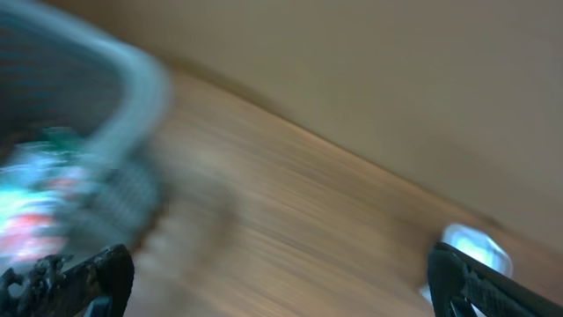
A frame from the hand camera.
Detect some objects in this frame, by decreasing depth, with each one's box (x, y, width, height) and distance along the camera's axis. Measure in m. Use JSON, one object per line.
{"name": "white plastic object", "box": [420, 224, 93, 79], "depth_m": 0.479}
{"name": "gray plastic basket", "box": [0, 0, 169, 253], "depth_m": 0.357}

